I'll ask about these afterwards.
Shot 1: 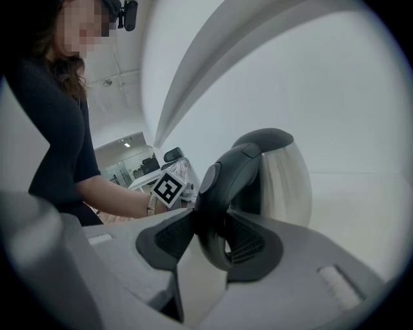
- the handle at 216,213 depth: 83 mm
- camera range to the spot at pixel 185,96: 742 mm
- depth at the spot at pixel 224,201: 84 mm
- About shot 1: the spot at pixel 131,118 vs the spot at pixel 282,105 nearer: the spot at pixel 282,105
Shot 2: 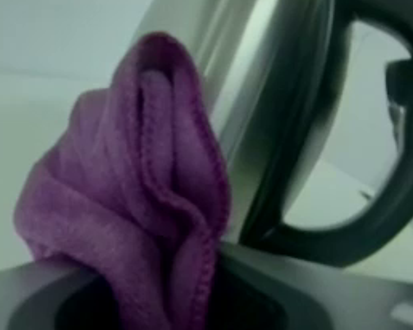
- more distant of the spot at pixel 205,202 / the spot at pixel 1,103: the spot at pixel 1,103
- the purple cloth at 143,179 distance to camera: 83 mm
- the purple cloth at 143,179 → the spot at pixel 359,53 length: 2154 mm
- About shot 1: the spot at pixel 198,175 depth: 1173 mm
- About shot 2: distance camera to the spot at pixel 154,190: 84 mm
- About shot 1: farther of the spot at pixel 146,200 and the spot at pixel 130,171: the spot at pixel 130,171
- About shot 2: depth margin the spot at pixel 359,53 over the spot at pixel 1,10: 1435 mm
